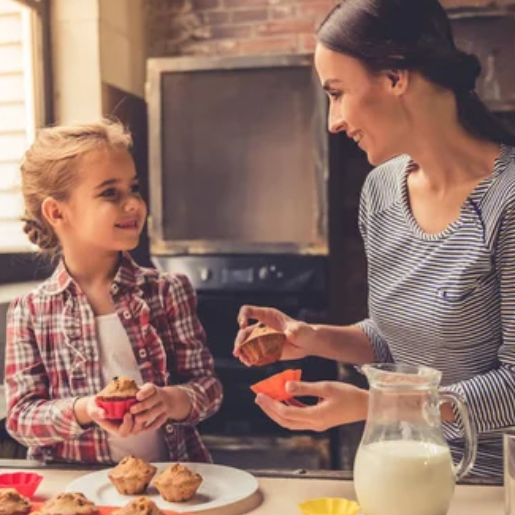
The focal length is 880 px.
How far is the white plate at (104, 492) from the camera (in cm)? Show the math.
Endpoints: (66, 490), (254, 476)
Actual span ~ 25.8 cm
Apparent span = sqrt((254 - 66)**2 + (490 - 476)**2) = 189 px
Depth = focal length * actual span / apparent span = 880 * 25.8 / 189 = 120.1 cm
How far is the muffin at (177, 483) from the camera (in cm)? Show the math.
Endpoints: (152, 481), (202, 481)
Actual span ~ 6.6 cm
Apparent span = 202 - 152 = 50 px
Depth = focal length * actual span / apparent span = 880 * 6.6 / 50 = 116.2 cm
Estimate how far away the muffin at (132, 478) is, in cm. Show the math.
Endpoints: (107, 472), (156, 472)
Actual span ~ 6.6 cm
Apparent span = 156 - 107 = 49 px
Depth = focal length * actual span / apparent span = 880 * 6.6 / 49 = 118.5 cm
